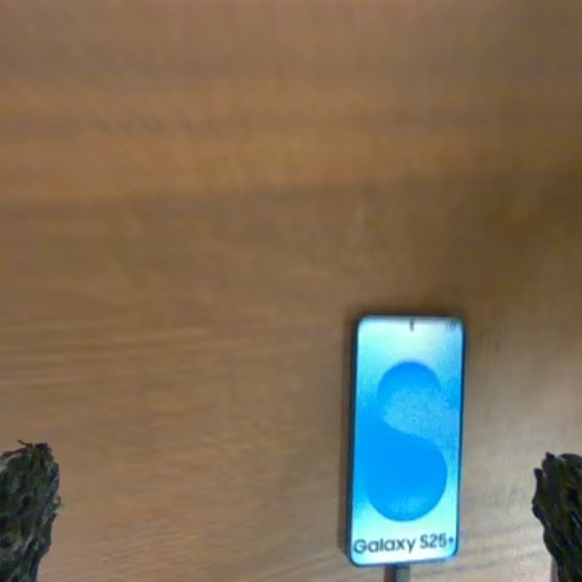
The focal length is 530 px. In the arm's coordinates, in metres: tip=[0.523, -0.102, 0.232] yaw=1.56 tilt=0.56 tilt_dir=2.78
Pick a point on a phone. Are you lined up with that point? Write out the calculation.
Phone: at (408, 387)
Spot straight below the gripper: (223, 372)
Gap right in the image ≈ 0.119 m
Gap up in the image ≈ -0.010 m
Image right, in the arm's axes = (cos(yaw), sin(yaw)) = (cos(1.56), sin(1.56)) = (0.011, 1.000)
Image up, in the arm's axes = (-sin(yaw), cos(yaw)) = (-1.000, 0.011)
Move = gap right × image right + gap up × image up = 0.119 × (0.011, 1.000) + (-0.010) × (-1.000, 0.011) = (0.011, 0.119) m
Target = tip + move = (0.523, -0.102) + (0.011, 0.119) = (0.534, 0.017) m
Length of the move = √(0.011² + 0.119²) = 0.120 m
Lined up (within 0.02 m)? 0.120 ≥ 0.02, so no
